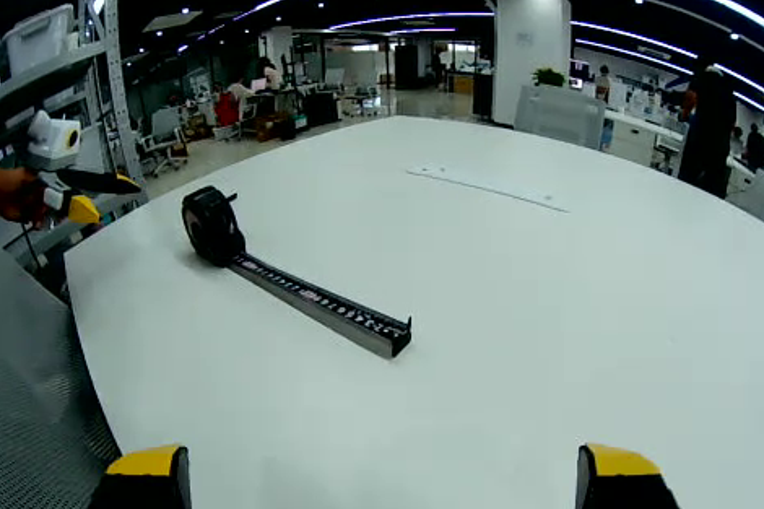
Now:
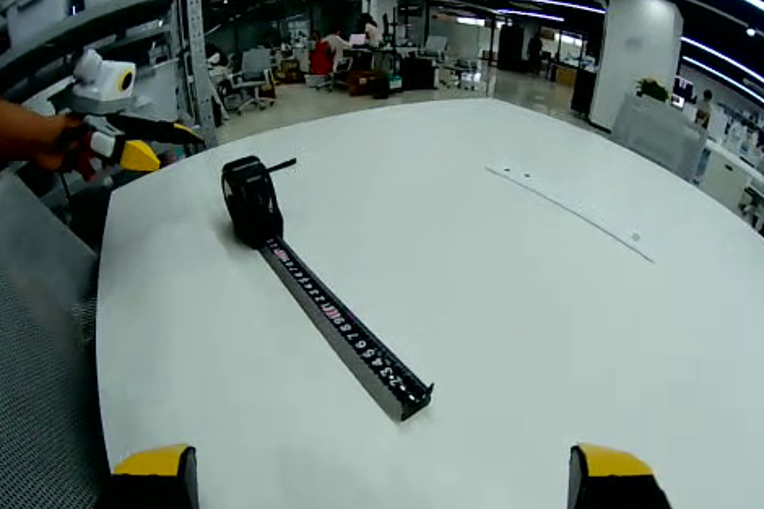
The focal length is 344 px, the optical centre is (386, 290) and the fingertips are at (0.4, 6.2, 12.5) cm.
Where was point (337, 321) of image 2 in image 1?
[316, 299]
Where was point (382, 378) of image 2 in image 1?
[367, 328]
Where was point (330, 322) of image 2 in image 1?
[310, 302]
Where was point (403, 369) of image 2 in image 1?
[383, 317]
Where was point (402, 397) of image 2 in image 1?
[388, 336]
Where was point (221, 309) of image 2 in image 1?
[206, 317]
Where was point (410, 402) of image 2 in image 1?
[395, 339]
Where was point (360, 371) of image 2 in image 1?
[345, 330]
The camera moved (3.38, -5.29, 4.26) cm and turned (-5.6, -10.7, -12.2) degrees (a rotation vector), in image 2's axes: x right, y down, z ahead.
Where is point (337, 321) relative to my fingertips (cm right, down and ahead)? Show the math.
Same point in image 1: (316, 299)
Lens distortion: small
Corrected for the turn = (316, 299) rotated by (5.6, 10.7, 12.2) degrees = (384, 258)
Shift in y = 258 − 321 = -63 px
Pixels from centre = 258 − 290 = -32 px
Depth = (focal length × move down − pixels from centre × move ahead) ÷ shift = (344 × (-5.29) − (-32) × 4.26) ÷ (-63) = (-1819.76 − (-136.32)) ÷ (-63) = -1683.44 ÷ (-63) = 26.7 cm
Right of the camera = (x − centre x) × depth ÷ focal length = (337 − 386) × 26.7 ÷ 344 = -3.8 cm
Down from the camera = (y − centre y) × depth ÷ focal length = (321 − 290) × 26.7 ÷ 344 = 2.4 cm
From the fingertips = (right, down, depth) − fingertips = (-3.8, 2.4, 26.7) − (0.4, 6.2, 12.5) = (-4.2, -3.8, 14.2) cm
Between the fingers? no
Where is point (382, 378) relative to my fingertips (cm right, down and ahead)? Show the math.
Same point in image 1: (367, 328)
Lens distortion: small
Corrected for the turn = (367, 328) rotated by (5.6, 10.7, 12.2) degrees = (427, 296)
Shift in y = 296 − 378 = -82 px
Pixels from centre = 296 − 290 = 6 px
Depth = (focal length × move down − pixels from centre × move ahead) ÷ shift = (344 × (-5.29) − 6 × 4.26) ÷ (-82) = (-1819.76 − 25.56) ÷ (-82) = -1845.32 ÷ (-82) = 22.5 cm
Right of the camera = (x − centre x) × depth ÷ focal length = (382 − 386) × 22.5 ÷ 344 = -0.3 cm
Down from the camera = (y − centre y) × depth ÷ focal length = (378 − 290) × 22.5 ÷ 344 = 5.8 cm
From the fingertips = (right, down, depth) − fingertips = (-0.3, 5.8, 22.5) − (0.4, 6.2, 12.5) = (-0.7, -0.4, 10.0) cm
Between the fingers? no
